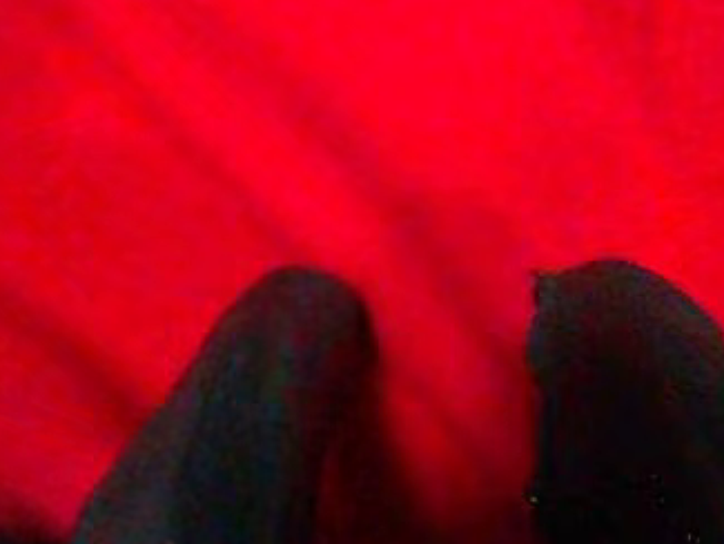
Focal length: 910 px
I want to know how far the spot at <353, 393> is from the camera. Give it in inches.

Close to 3.9 inches.

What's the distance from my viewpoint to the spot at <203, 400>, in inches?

2.8 inches, roughly.

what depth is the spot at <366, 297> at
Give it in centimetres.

10.3 centimetres or so.

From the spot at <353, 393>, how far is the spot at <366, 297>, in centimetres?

Estimated: 1.1 centimetres.

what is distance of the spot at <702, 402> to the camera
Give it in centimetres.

The depth is 7.1 centimetres.

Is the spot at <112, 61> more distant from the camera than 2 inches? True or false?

true

